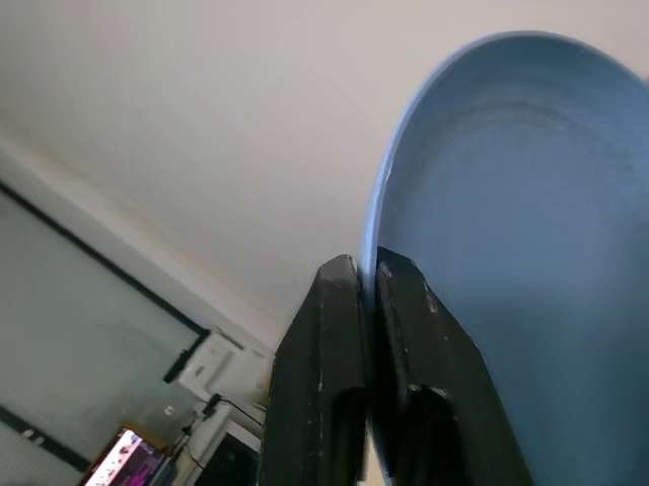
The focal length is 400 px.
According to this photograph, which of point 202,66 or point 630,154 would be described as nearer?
point 630,154

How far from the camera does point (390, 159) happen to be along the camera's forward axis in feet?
0.30

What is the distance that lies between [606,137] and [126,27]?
2.962ft

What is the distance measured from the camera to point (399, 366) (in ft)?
0.21

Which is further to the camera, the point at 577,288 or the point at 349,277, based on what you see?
the point at 577,288

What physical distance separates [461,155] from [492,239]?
0.100ft

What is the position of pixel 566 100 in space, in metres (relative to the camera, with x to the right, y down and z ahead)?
(0.095, -0.055, 0.153)

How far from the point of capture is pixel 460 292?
0.410 ft

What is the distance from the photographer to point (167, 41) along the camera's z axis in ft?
2.56

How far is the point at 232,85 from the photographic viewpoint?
0.79 meters

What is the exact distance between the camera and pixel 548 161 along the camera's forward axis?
0.507ft

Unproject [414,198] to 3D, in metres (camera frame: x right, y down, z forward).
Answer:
(0.028, -0.013, 0.119)

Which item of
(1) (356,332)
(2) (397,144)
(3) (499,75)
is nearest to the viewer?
(1) (356,332)

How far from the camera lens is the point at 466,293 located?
12.6 cm

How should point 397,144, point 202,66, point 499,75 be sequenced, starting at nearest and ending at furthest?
1. point 397,144
2. point 499,75
3. point 202,66

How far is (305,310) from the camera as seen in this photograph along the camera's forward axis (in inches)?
2.83

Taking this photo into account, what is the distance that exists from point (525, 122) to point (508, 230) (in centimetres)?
4.3

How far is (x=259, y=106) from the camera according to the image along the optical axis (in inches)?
31.40

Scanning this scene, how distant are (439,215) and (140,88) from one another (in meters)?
0.96

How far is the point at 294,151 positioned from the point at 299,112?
0.293ft

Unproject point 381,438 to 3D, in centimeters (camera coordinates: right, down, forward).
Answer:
(1.1, 3.4, 6.8)

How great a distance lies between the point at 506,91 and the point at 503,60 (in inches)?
0.48

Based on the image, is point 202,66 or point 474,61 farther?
point 202,66
